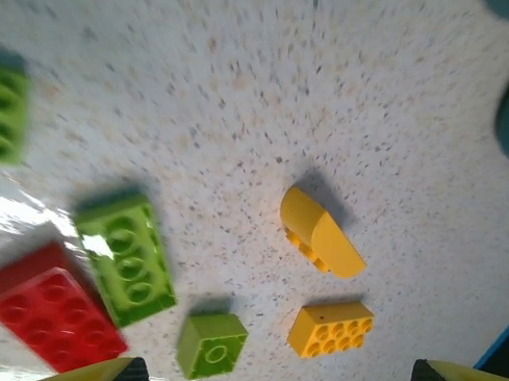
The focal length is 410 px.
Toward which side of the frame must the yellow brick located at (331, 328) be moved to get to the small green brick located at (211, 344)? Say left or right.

Left

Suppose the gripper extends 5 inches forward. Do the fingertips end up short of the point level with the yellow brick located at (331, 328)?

Yes

